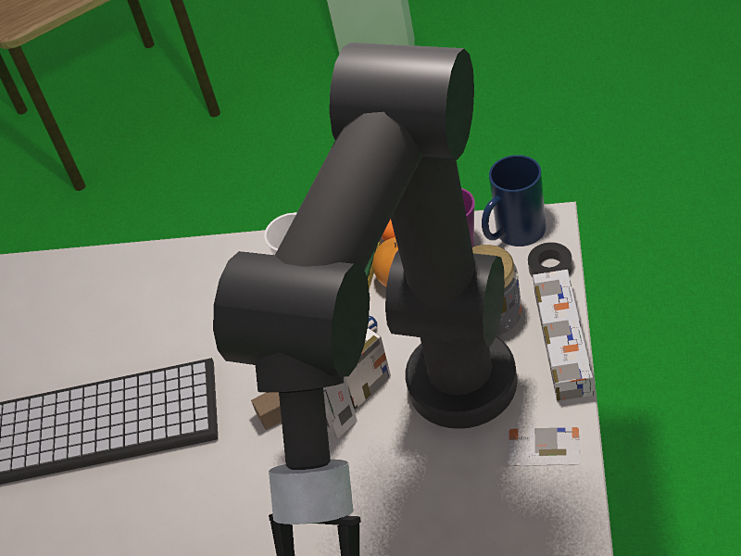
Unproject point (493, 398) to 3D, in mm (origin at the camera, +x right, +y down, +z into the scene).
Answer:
(153, 149, 1552)

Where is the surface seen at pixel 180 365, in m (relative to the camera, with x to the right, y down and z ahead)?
(-0.259, 0.119, 1.699)

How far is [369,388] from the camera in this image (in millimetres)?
1619

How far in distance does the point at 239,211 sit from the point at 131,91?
0.585 meters

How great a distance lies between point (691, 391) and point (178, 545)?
116.9 cm

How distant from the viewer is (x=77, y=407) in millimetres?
1677

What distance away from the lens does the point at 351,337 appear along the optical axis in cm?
117.5

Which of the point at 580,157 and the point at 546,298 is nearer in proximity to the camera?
the point at 546,298

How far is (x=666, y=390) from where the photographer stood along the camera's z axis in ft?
7.699

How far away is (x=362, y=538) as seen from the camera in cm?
149.1

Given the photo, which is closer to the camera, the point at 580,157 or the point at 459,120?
the point at 459,120

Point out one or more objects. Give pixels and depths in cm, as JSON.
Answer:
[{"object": "box", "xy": [563, 335], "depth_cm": 159.3}, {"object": "mug", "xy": [516, 206], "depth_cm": 169.8}]

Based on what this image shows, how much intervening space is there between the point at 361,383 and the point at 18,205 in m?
1.663

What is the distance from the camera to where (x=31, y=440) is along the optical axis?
5.420ft

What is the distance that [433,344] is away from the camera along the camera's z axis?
149.8 cm

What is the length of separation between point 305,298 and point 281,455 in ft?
1.667

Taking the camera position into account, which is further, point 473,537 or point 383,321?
point 383,321

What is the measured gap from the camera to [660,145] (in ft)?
9.115
